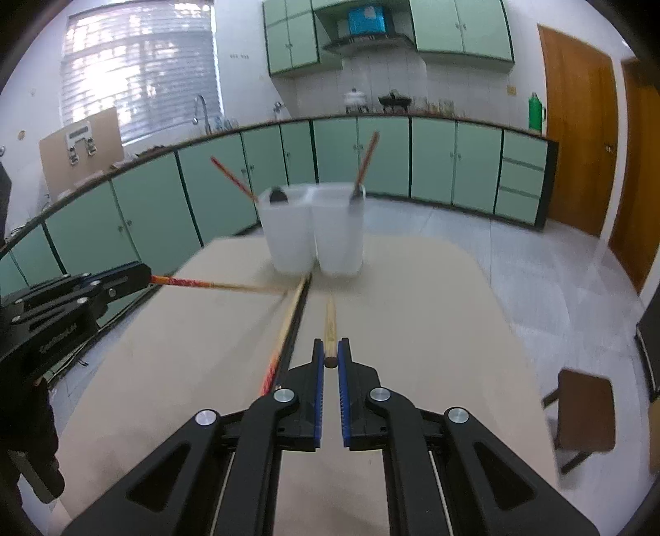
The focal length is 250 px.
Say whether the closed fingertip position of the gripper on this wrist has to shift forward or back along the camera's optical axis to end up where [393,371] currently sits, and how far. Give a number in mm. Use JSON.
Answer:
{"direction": "forward", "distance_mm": 119}

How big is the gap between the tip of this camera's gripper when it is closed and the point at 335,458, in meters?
0.126

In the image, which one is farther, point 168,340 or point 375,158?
point 375,158

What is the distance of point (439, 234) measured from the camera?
154.7cm

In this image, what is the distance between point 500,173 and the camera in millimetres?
1471

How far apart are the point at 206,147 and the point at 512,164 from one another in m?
2.116

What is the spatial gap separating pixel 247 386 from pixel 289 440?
8.20 inches

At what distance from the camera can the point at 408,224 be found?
168.6 centimetres

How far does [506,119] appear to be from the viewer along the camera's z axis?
4.985ft

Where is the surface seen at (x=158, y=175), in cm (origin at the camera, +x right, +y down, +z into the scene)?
(-96.1, -58.9, 108.8)

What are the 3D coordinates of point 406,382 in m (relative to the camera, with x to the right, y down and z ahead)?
(0.077, 0.103, 0.235)

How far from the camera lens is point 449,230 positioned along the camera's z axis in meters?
1.588

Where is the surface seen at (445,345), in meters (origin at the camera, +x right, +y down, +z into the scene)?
(0.133, 0.074, 0.265)

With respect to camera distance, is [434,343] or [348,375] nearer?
[348,375]

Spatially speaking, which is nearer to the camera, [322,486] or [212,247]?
[322,486]

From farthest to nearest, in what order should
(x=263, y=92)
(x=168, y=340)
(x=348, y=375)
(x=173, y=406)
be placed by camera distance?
(x=263, y=92) → (x=168, y=340) → (x=173, y=406) → (x=348, y=375)

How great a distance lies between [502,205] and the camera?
5.223ft

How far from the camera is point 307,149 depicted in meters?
2.137

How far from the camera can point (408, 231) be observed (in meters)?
1.600

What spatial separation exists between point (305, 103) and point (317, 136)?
0.822 m

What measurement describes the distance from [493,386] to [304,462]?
0.201 m

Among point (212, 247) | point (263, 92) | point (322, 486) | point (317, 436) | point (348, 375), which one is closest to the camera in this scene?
point (317, 436)

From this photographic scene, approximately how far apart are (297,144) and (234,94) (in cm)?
84.1

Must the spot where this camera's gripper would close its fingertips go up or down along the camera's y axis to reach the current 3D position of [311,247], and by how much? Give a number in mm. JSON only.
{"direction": "up", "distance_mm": 88}

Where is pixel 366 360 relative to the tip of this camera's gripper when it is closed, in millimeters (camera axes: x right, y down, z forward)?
(38, 49, 134)

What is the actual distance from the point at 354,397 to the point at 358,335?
0.217 metres

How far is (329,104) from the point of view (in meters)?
2.329
